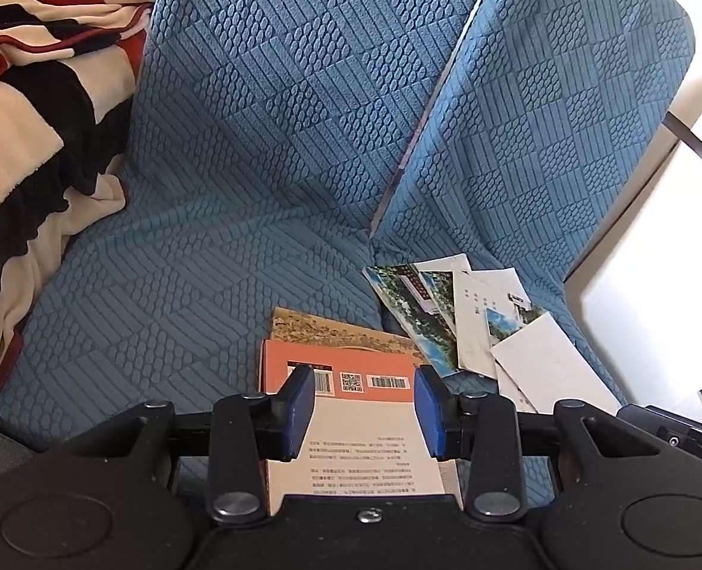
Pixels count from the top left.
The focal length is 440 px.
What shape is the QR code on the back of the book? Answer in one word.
Square
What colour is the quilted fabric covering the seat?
The quilted fabric is blue.
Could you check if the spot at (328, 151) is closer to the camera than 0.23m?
no
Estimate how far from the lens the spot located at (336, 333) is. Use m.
0.471
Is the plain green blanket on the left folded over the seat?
It's not green; it's cream, black and red.
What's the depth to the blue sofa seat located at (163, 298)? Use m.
0.428
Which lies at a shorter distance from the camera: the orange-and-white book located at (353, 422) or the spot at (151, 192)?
orange-and-white book located at (353, 422)
